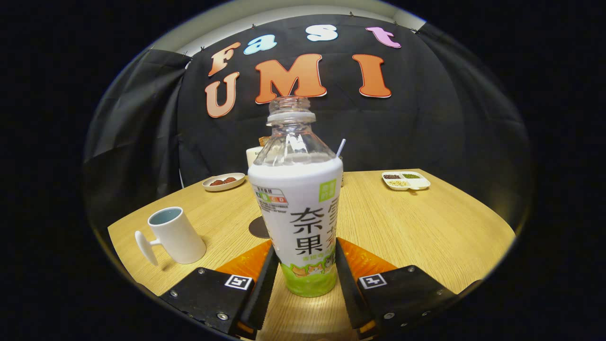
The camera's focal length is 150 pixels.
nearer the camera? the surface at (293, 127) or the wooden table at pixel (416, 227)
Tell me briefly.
The surface at (293, 127) is closer to the camera.
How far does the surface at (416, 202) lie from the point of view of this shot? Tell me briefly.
The surface at (416, 202) sits about 30 cm away.
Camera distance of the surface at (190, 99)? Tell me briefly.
74 cm, roughly.
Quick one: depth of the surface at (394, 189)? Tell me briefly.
Estimated at 38 cm.
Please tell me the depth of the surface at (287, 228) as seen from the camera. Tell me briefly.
9 cm or so.
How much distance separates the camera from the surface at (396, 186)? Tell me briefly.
It's about 37 cm away.
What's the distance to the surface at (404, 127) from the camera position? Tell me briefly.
Approximately 55 cm.
